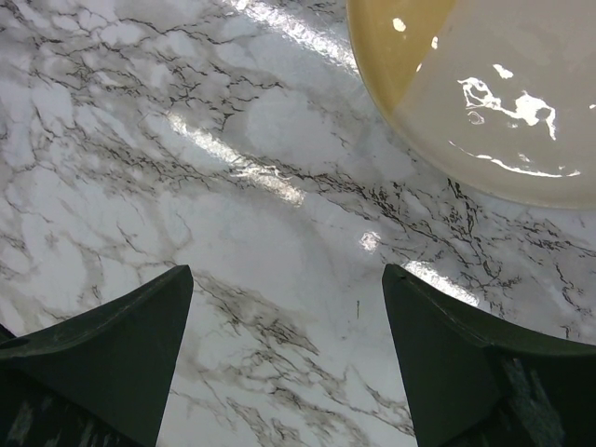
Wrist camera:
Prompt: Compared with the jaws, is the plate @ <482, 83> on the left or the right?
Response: right

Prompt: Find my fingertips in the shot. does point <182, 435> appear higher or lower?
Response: lower

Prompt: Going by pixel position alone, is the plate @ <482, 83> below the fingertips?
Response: no

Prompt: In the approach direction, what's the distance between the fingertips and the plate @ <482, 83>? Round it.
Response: 0.09 metres

